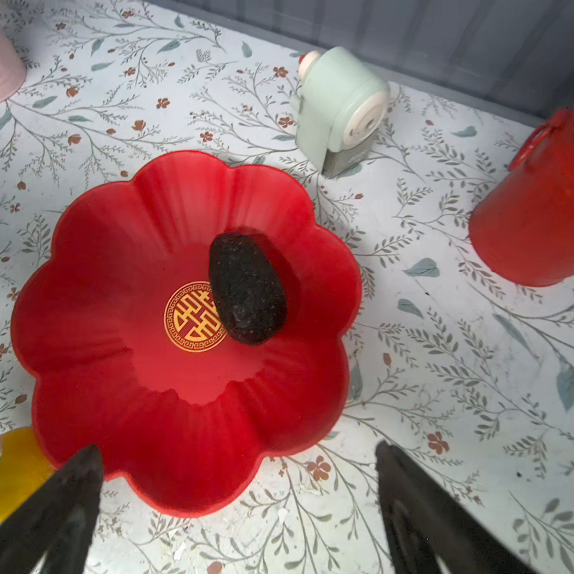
Which item needs a wide doorway for the arm to carry it through, the red flower-shaped fruit bowl at (187, 403) or the pale green sharpener?
the red flower-shaped fruit bowl

Filling the blank in 'the dark bumpy oval fruit at (247, 290) is to the ___ of the pale green sharpener', which word makes it false, left or right?
right

Which of the dark bumpy oval fruit at (247, 290) or the pale green sharpener does not have the other one to its left, from the camera's view?
the dark bumpy oval fruit

Which direction, left or right, would you tug the red flower-shaped fruit bowl at (187, 403) to get it nearer the middle of the image?
right

